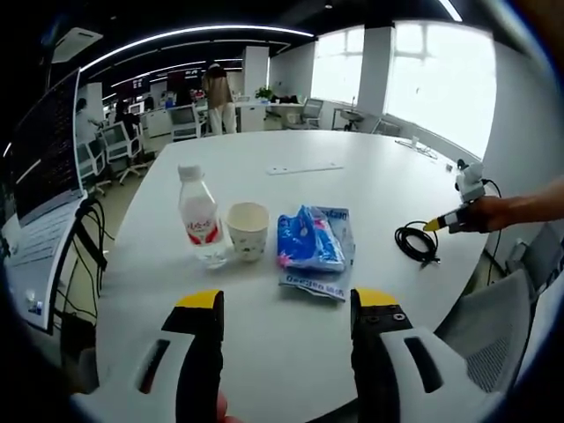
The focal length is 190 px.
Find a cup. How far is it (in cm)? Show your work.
Pixel: (248, 218)
Opposite edges: (247, 203), (247, 261)
Apparent size = 261 - 203 = 58 px
True size ≈ 9.4 cm
Depth = focal length * true size / apparent size = 190 * 9.4 / 58 = 30.8 cm
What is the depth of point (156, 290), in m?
0.223
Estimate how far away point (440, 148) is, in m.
1.682
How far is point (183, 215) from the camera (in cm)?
20.9
